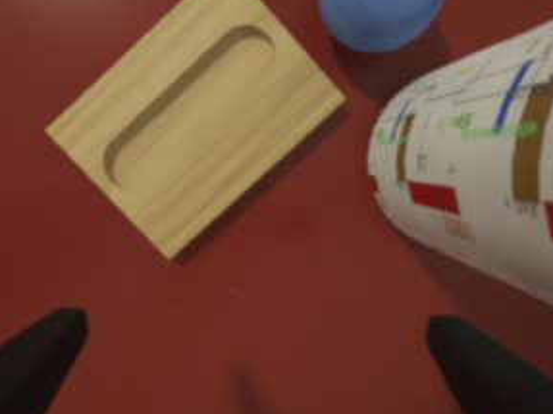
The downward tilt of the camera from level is 81°.
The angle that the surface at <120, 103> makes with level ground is 0°.
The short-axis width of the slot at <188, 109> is 2 cm.
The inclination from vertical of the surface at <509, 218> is 0°.
